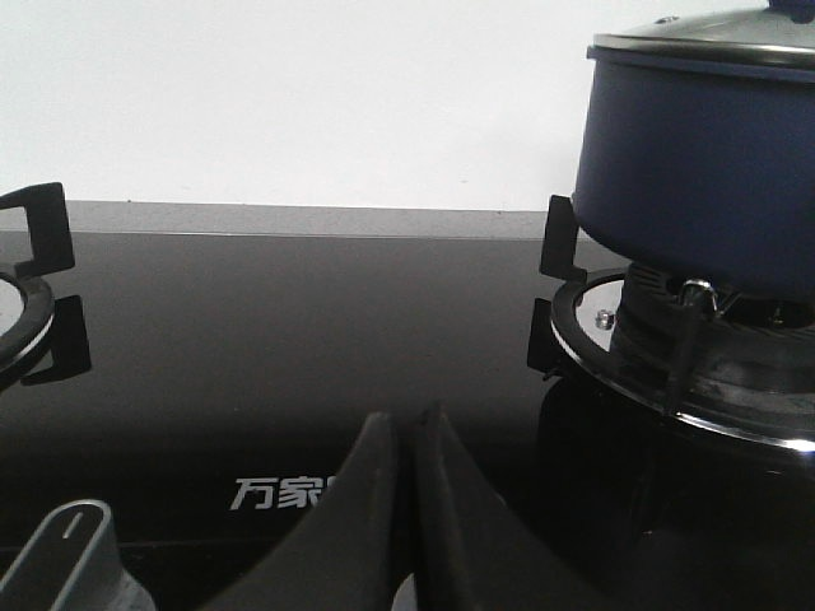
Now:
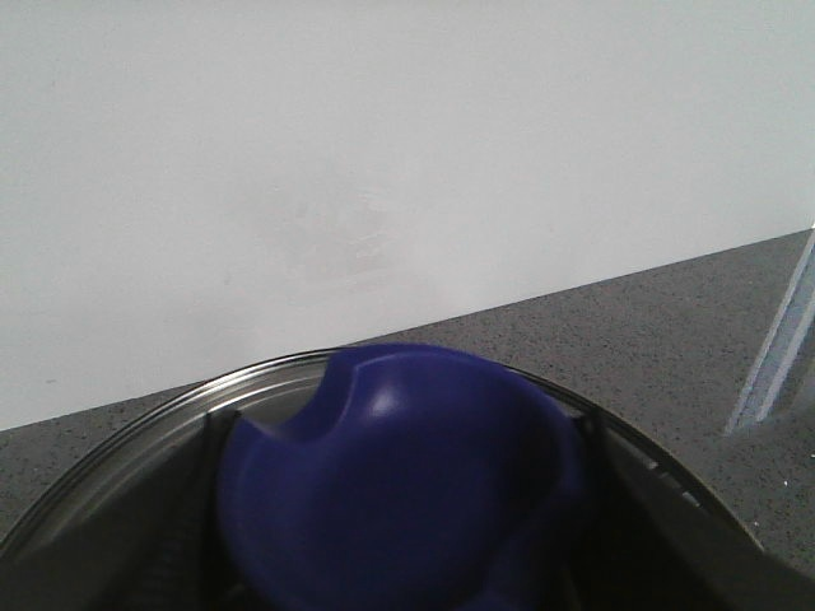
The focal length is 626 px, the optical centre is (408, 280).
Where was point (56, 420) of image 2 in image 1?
[459, 209]
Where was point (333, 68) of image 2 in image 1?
out of view
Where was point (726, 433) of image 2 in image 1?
out of view
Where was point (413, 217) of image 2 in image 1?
hidden
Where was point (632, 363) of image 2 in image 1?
out of view
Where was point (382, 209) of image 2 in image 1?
hidden
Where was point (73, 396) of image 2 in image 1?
[471, 196]
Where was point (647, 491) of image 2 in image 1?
on the gripper
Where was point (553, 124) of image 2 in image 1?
out of view
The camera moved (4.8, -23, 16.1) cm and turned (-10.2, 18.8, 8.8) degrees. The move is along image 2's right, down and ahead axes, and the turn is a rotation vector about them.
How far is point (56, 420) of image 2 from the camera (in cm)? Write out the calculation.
Match in image 1: (459, 209)
Lens distortion: small
With the camera's turn undone = (459, 209) rotated by (10.2, -18.8, -8.8) degrees = (227, 97)
Parallax in y = 97 - 420 = -323 px
Pixels from centre = 97 - 280 = -183 px
Depth = (focal length × move down - pixels from centre × move ahead) / parallax = (626 × (-23) - (-183) × 16.1) / (-323) = (-14398 - (-2946.3)) / (-323) = -11451.7 / (-323) = 35.5 cm
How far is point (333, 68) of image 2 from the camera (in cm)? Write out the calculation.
Match in image 1: out of view, so can't triangulate
Depth by eye ≈ 33.2 cm
